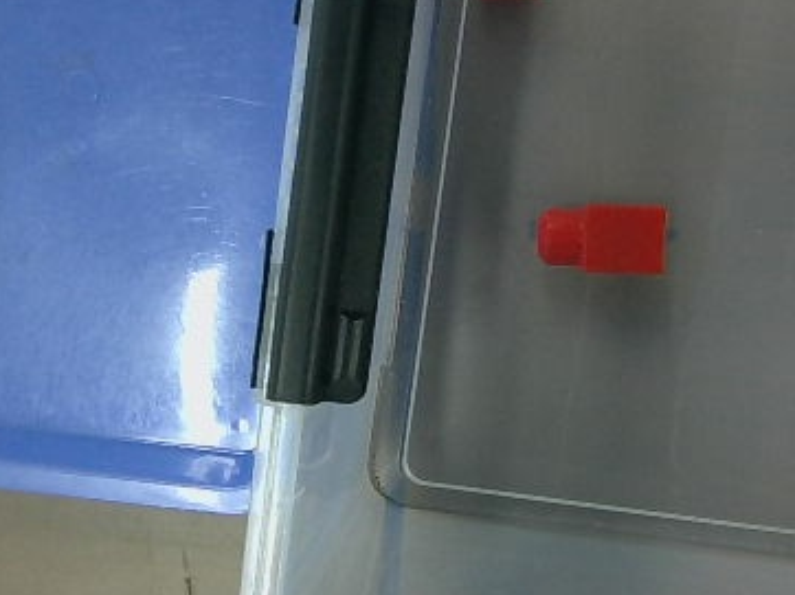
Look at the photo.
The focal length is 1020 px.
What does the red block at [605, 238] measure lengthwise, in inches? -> Best guess, 2.2 inches.
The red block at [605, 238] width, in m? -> Probably around 0.030 meters.
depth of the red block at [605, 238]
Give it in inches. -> It's roughly 18.2 inches from the lens.
